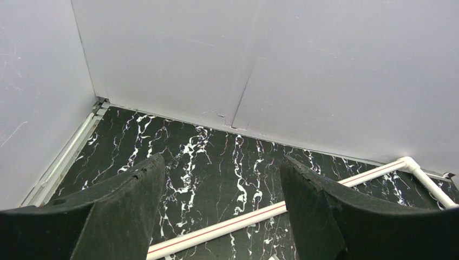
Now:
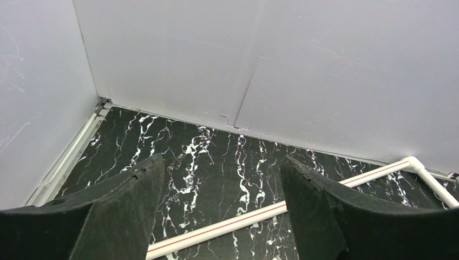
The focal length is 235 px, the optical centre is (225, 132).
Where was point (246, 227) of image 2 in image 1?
[244, 227]
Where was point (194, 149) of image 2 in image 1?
[192, 149]
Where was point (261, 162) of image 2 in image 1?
[258, 162]
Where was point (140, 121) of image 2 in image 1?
[138, 121]
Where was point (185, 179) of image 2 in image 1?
[182, 178]
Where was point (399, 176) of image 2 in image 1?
[395, 176]
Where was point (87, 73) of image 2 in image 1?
[85, 72]
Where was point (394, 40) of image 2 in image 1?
[390, 41]
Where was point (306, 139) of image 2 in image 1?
[303, 139]
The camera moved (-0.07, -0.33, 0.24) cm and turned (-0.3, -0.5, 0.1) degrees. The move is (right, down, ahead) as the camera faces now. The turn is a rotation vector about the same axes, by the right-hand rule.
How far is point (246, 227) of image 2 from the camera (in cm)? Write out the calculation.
Same point in image 1: (244, 227)
Lens distortion: small
Corrected for the turn = (244, 227) rotated by (0.3, 0.5, -0.1) degrees = (246, 226)
Disparity in y = 226 − 227 = -1 px, too small to triangulate
Depth by eye ≈ 50.7 cm
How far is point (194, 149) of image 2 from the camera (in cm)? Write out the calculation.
Same point in image 1: (192, 149)
Lens distortion: small
Corrected for the turn = (192, 149) rotated by (0.3, 0.5, -0.1) degrees = (194, 148)
Disparity in y = 148 − 149 = -1 px, too small to triangulate
Depth by eye ≈ 61.3 cm
